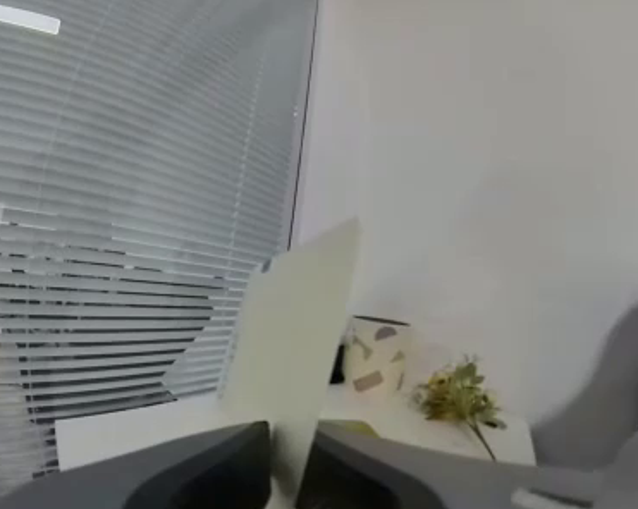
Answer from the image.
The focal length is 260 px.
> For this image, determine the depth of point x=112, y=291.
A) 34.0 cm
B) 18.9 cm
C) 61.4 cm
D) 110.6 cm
A) 34.0 cm
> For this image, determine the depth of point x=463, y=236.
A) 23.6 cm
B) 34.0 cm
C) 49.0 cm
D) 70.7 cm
D) 70.7 cm
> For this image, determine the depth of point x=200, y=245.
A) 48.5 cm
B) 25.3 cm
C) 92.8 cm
A) 48.5 cm
